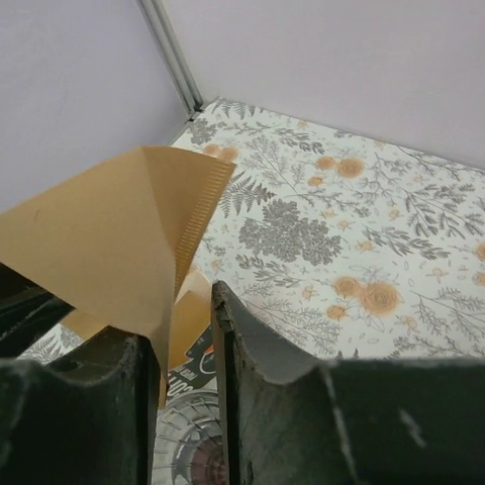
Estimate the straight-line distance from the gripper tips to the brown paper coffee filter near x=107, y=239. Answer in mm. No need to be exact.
Roughly 40 millimetres.

